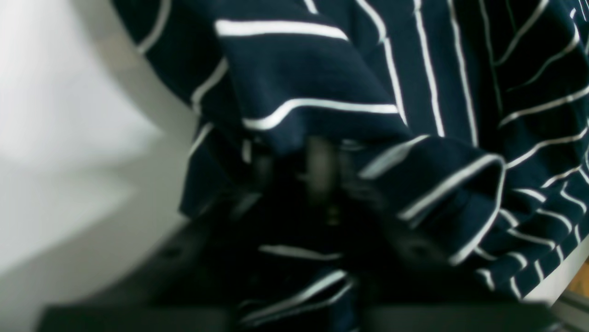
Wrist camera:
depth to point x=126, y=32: 12.1 cm.
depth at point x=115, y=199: 12.4 cm.
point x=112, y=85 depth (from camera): 12.2 cm.
